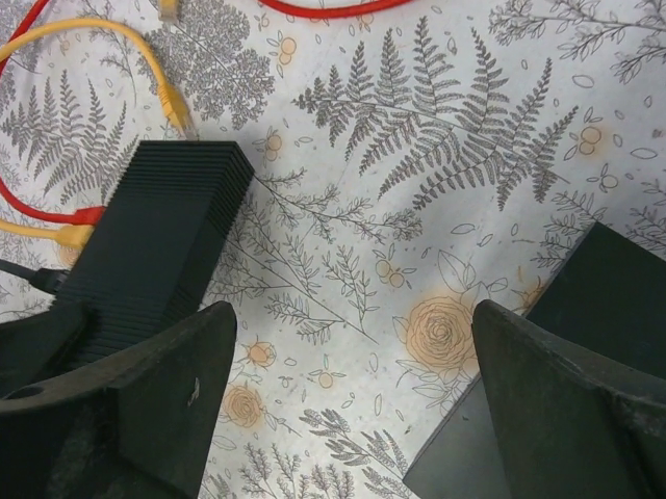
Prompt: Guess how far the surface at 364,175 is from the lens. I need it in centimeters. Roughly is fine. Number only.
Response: 26

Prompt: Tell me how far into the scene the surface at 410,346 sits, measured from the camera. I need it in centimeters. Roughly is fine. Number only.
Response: 25

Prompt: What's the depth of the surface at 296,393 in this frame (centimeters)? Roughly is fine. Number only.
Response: 28

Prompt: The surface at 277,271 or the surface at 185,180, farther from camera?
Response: surface at 277,271

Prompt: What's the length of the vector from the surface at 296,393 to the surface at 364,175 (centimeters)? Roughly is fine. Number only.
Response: 14

